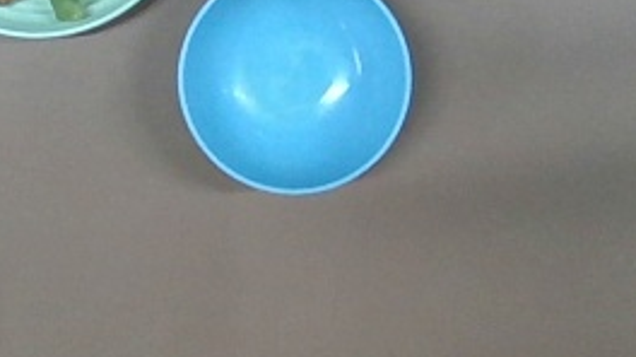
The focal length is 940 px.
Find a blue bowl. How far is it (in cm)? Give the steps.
Pixel: (295, 56)
Opposite edges: (179, 78), (410, 78)
Span in pixels = 410 − 179 = 231 px
Real span ≈ 13.6 cm
Depth = focal length × real span / span in pixels = 940 × 13.6 / 231 = 55.3 cm
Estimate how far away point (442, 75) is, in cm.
59.5
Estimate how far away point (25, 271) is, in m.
0.623
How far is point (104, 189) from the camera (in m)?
0.613
